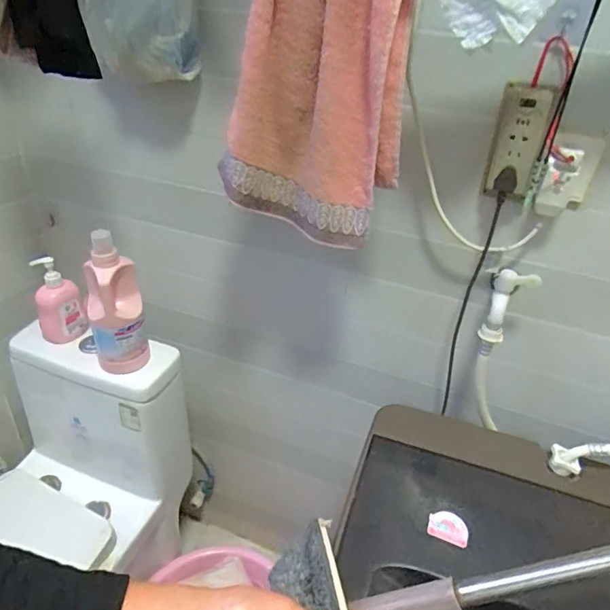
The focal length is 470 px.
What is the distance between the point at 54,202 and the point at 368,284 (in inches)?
27.77

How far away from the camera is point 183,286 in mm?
1049

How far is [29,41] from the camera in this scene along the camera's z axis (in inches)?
24.67

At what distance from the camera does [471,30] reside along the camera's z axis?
52.5 centimetres

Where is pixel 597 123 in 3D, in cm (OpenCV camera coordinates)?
(39.7, -24.7, 64.2)

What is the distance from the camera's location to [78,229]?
1.075 meters

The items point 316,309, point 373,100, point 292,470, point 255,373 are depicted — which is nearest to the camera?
point 373,100

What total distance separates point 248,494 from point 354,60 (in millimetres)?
1159

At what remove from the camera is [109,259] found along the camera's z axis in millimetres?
817

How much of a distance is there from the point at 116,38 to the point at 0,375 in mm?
836

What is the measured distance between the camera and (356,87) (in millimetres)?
572

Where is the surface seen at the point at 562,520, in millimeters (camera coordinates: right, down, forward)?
(338, 283, 621)

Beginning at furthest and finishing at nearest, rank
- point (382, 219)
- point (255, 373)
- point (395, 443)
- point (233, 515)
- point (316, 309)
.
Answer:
point (233, 515), point (255, 373), point (316, 309), point (382, 219), point (395, 443)

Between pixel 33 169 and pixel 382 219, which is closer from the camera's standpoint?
pixel 382 219

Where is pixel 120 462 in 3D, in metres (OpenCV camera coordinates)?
(-0.452, 0.387, 1.159)

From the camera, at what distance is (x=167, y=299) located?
1.084 meters

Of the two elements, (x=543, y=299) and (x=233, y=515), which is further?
(x=233, y=515)

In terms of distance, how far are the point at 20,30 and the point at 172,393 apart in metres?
0.812

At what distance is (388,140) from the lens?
607 mm

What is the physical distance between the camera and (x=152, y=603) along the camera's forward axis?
0.345 meters

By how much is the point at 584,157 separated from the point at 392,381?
1.750ft

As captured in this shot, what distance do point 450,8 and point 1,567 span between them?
66.4 cm

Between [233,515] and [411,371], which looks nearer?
[411,371]
